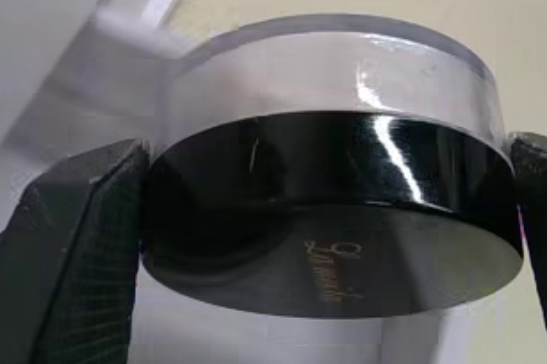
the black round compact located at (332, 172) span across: 1.8 inches
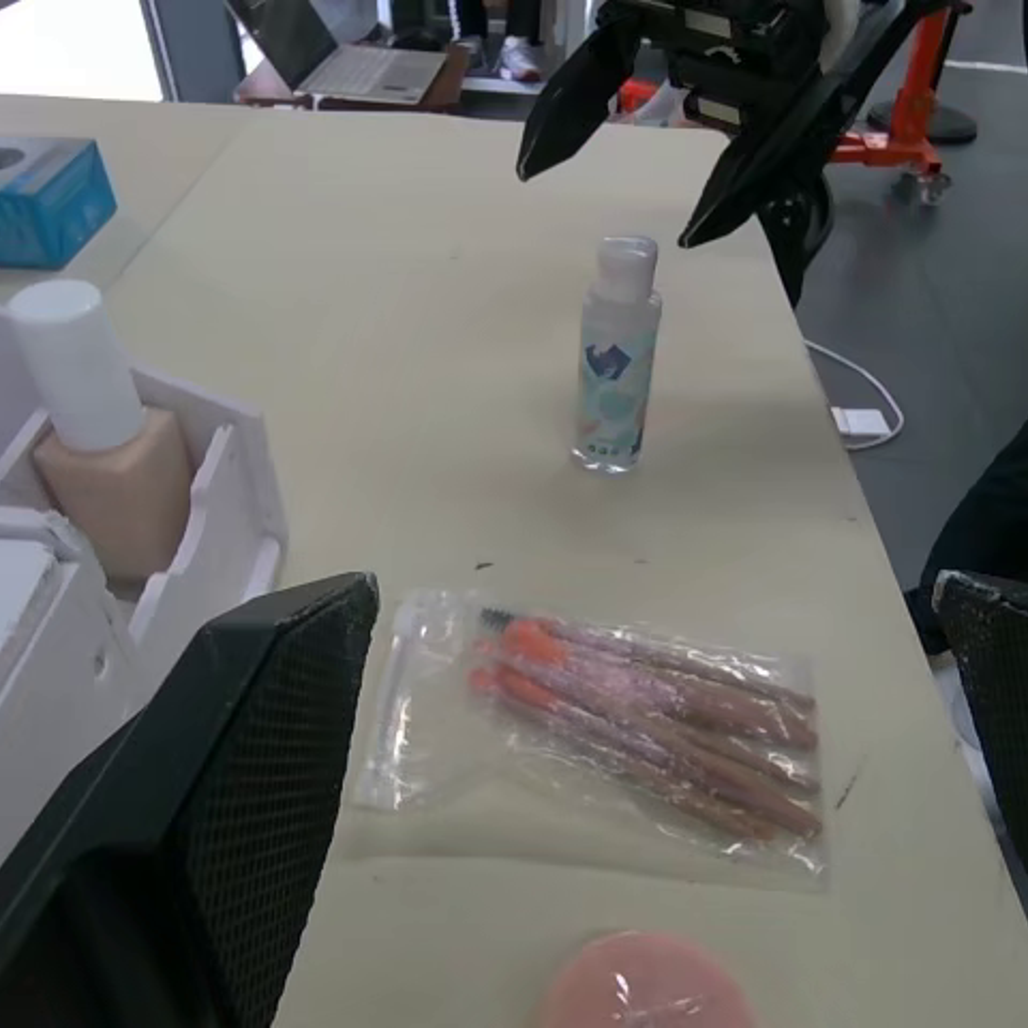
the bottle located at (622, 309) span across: 1.1 inches
